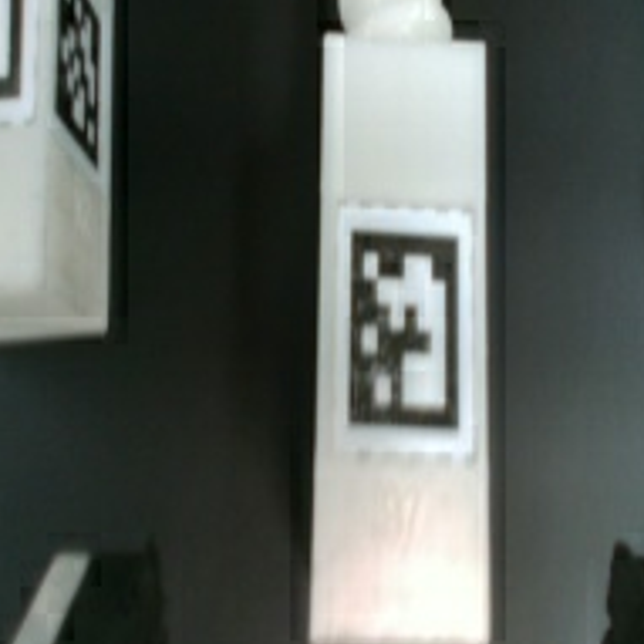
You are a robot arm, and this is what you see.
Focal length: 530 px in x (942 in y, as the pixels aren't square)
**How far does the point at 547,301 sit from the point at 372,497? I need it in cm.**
Around 6.0 cm.

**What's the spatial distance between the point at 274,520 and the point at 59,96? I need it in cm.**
Around 6.5 cm.

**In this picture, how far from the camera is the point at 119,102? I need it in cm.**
Around 12.9 cm.

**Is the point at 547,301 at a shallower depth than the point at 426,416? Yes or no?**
No.

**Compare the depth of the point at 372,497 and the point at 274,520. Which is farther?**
The point at 274,520.

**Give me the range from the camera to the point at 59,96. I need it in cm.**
Around 10.4 cm.

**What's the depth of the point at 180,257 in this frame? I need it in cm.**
Around 12.6 cm.

